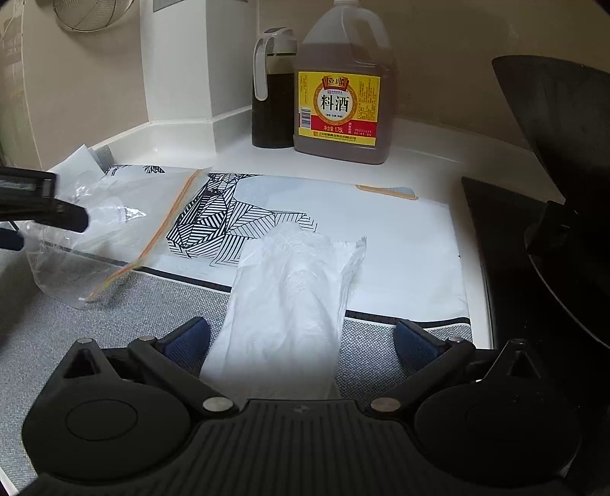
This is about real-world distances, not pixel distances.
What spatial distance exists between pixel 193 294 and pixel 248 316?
0.170 ft

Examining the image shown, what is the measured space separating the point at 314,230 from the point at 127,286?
141mm

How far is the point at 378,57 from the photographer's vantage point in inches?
11.59

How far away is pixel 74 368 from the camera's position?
63 millimetres

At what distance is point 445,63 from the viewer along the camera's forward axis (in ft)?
1.106

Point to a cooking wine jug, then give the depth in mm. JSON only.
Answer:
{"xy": [343, 95], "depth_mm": 327}

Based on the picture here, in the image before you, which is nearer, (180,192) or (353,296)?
(353,296)

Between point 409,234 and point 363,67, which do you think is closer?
point 409,234

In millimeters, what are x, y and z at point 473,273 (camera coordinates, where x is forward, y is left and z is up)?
(198, -135, -14)

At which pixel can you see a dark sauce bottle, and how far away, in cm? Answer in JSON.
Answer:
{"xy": [272, 95], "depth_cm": 37.2}

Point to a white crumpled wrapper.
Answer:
(293,290)

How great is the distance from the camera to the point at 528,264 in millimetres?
200

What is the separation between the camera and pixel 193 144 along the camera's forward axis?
413 mm

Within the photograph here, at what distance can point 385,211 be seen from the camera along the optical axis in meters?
0.223

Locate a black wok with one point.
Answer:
[565, 171]

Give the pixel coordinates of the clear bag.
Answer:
[113, 229]

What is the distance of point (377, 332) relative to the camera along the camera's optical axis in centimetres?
13.8

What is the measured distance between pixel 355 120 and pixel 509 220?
23.1 centimetres

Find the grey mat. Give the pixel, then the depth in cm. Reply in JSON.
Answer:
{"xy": [153, 304], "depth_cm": 16.1}

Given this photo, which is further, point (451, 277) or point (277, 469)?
point (451, 277)

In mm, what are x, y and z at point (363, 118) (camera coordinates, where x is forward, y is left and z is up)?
(337, -78, 180)

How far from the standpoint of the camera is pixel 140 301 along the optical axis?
0.162 metres

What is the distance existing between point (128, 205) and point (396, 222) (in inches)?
10.08
